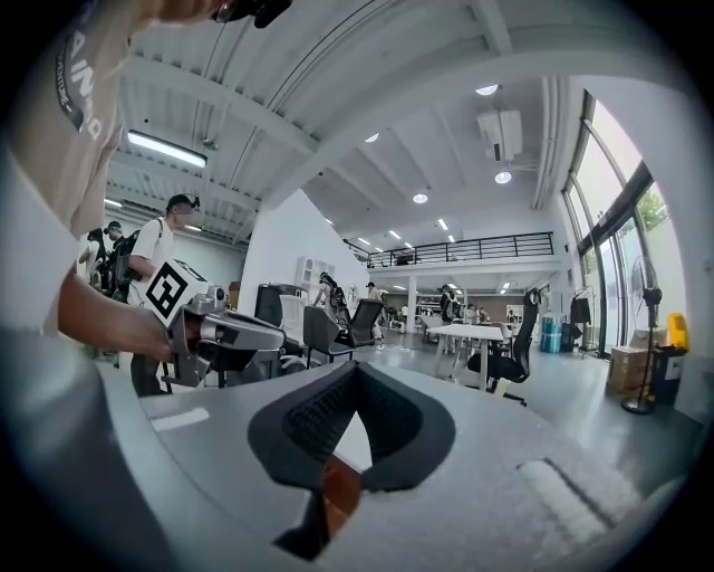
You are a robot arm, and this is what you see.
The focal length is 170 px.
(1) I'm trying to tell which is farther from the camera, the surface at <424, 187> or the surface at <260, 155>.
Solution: The surface at <424, 187> is farther.
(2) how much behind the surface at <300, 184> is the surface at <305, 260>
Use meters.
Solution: by 1.75 m
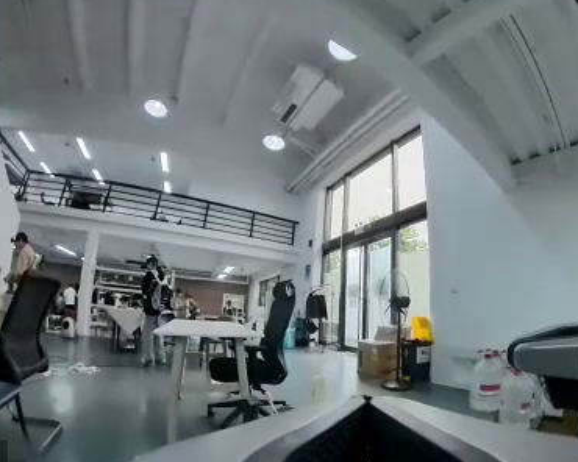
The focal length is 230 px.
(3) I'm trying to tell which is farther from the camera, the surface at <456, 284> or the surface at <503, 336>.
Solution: The surface at <456, 284> is farther.
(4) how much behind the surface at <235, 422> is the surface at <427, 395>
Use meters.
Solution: by 0.35 m
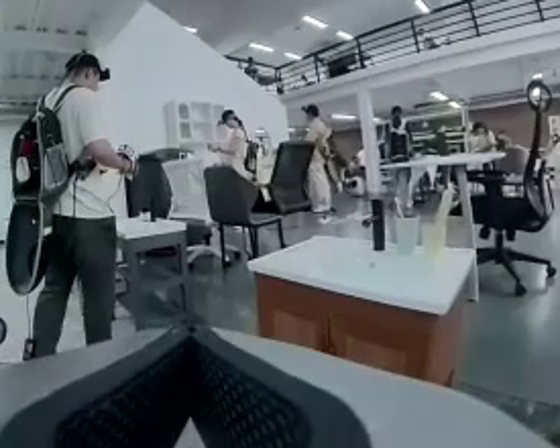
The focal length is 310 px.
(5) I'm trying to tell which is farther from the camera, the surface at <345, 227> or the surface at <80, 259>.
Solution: The surface at <345, 227> is farther.
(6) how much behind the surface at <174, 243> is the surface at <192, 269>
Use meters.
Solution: by 0.66 m
